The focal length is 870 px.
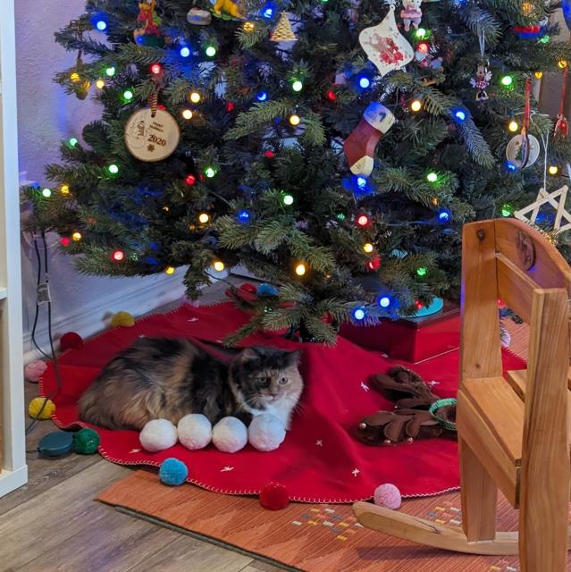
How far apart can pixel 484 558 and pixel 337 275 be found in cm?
76

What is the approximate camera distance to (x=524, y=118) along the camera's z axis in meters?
2.19

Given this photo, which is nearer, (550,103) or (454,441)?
(454,441)

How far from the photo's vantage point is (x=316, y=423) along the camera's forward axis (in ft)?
7.13

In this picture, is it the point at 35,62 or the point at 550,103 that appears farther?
the point at 550,103

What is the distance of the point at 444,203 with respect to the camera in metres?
2.18

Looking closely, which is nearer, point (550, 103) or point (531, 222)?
point (531, 222)

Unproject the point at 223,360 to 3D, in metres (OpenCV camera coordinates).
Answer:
(-0.16, 0.20, 2.30)

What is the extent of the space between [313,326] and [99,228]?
64cm

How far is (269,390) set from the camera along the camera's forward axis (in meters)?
2.16

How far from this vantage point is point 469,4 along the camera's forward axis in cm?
211

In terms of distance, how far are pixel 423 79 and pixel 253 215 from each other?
1.75 feet

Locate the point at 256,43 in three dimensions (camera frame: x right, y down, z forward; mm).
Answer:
(-71, -603, 2152)

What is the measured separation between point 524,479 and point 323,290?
997 millimetres

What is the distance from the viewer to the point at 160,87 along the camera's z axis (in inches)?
87.0

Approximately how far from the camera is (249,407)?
2.18 m

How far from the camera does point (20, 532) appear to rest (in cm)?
181

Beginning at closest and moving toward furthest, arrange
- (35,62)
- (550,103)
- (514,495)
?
(514,495) → (35,62) → (550,103)

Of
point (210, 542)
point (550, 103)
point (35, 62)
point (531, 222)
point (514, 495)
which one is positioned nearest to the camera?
point (514, 495)

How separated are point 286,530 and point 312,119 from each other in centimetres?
95

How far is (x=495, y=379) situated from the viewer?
1.57m

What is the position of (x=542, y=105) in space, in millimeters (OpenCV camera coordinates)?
(1065, -749, 3582)

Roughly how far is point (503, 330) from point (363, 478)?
35.1 inches
